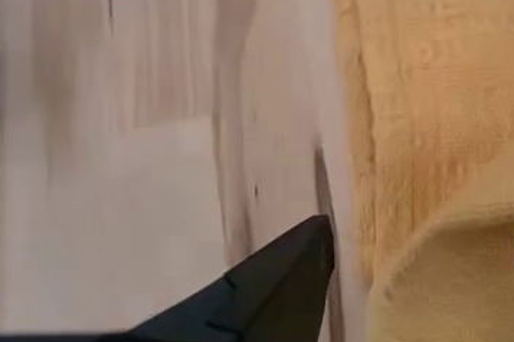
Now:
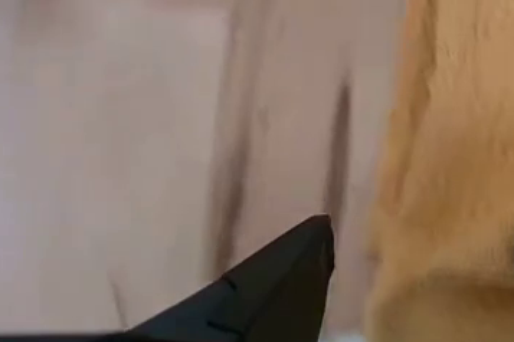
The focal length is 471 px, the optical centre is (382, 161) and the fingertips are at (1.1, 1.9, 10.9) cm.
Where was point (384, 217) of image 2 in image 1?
[368, 248]
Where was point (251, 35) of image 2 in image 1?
[231, 127]
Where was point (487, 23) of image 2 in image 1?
[408, 68]
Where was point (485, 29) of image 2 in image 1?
[408, 73]
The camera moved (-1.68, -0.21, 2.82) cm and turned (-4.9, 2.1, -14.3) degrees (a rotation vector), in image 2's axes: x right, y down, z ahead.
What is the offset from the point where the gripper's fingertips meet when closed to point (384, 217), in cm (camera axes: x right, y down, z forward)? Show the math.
In image 1: (368, 248)
Lens distortion: small
Without the rotation = (368, 248) rotated by (4.9, -2.1, 14.3) degrees = (335, 199)
Parallax in x = 335 - 384 = -49 px
Pixels from centre = 335 - 382 = -47 px
Depth = (focal length * move right - pixels from centre * move ahead) / parallax = (471 * (-1.68) - (-47) * 2.82) / (-49) = (-791.28 - (-132.54)) / (-49) = -658.74 / (-49) = 13.4 cm
Right of the camera = (x - centre x) * depth / focal length = (384 - 382) * 13.4 / 471 = 0.1 cm
Down from the camera = (y - centre y) * depth / focal length = (217 - 161) * 13.4 / 471 = 1.6 cm
Offset = (right, down, depth) - fingertips = (0.1, 1.6, 13.4) - (1.1, 1.9, 10.9) = (-1.0, -0.3, 2.5) cm
Would closing now pinch that exact spot? no
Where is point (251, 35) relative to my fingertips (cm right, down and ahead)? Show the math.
In image 1: (231, 127)
Lens distortion: small
Without the rotation = (231, 127) rotated by (4.9, -2.1, 14.3) degrees = (228, 46)
Parallax in x = 228 - 251 = -23 px
Pixels from centre = 228 - 382 = -154 px
Depth = (focal length * move right - pixels from centre * move ahead) / parallax = (471 * (-1.68) - (-154) * 2.82) / (-23) = (-791.28 - (-434.28)) / (-23) = -357 / (-23) = 15.5 cm
Right of the camera = (x - centre x) * depth / focal length = (251 - 382) * 15.5 / 471 = -4.3 cm
Down from the camera = (y - centre y) * depth / focal length = (35 - 161) * 15.5 / 471 = -4.1 cm
Offset = (right, down, depth) - fingertips = (-4.3, -4.1, 15.5) - (1.1, 1.9, 10.9) = (-5.4, -6.0, 4.6) cm
Would closing now pinch that exact spot? no
